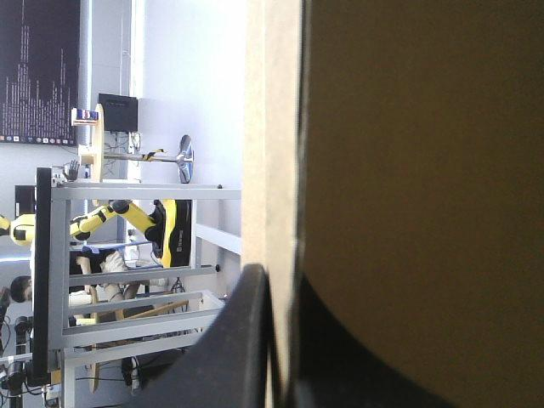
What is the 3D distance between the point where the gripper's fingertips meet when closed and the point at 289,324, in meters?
0.04

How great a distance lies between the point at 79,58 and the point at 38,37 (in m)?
0.46

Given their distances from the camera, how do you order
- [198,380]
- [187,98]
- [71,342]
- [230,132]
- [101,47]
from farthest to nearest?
[101,47], [187,98], [230,132], [71,342], [198,380]

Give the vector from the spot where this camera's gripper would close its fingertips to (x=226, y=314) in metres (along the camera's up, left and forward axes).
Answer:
(0.004, 0.010, -0.032)

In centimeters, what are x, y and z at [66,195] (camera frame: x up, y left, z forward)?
(-5.2, 88.3, 185.3)

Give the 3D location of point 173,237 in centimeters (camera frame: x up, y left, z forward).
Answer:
(-46.1, 80.4, 356.1)

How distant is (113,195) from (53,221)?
26.7 cm

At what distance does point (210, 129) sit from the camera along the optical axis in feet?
11.88

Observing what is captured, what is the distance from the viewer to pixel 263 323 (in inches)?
3.57

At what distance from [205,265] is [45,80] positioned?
3.11 metres

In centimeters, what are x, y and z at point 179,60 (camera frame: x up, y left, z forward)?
(125.9, 91.4, 433.6)

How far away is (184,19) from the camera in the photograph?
4.24 m

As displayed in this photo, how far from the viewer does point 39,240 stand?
5.858ft

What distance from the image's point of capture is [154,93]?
5.06 m

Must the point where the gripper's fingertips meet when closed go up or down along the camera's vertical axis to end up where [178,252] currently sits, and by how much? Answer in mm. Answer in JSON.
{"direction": "down", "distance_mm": 557}

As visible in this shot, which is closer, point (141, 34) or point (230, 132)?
point (230, 132)

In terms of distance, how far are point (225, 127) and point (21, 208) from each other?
9.089ft

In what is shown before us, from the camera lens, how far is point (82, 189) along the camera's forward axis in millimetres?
1882

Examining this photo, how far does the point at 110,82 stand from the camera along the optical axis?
17.233 feet

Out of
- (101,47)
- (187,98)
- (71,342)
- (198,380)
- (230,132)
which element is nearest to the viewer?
(198,380)

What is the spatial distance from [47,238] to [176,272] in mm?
1785

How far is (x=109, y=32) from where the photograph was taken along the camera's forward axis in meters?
5.24

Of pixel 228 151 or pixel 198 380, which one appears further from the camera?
pixel 228 151

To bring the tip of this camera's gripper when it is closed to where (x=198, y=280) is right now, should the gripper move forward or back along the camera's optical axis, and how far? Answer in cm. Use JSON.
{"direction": "forward", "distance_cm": 371.0}

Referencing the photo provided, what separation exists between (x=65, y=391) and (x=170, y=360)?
0.88 meters

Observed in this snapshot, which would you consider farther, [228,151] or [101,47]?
[101,47]

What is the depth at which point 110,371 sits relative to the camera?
298.5 cm
